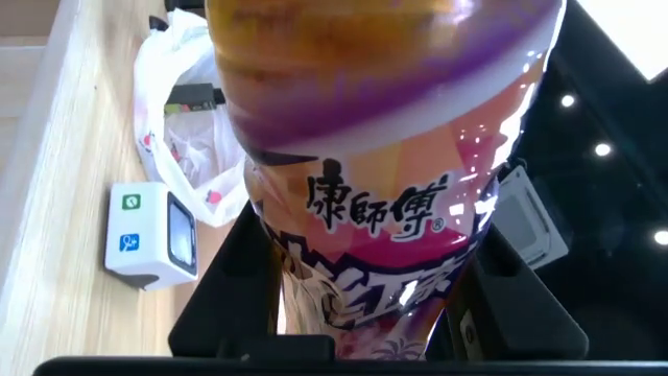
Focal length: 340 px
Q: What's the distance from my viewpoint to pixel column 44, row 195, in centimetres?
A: Pixel column 44, row 195 sits about 23.5cm away.
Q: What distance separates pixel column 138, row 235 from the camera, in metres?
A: Its depth is about 0.302m.
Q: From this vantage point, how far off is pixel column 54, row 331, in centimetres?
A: About 22.5cm from the camera.
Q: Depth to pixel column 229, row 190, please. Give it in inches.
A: That's 22.8in.
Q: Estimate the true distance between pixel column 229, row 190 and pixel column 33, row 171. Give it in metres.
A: About 0.352m.
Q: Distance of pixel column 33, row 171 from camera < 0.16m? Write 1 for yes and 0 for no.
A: 0
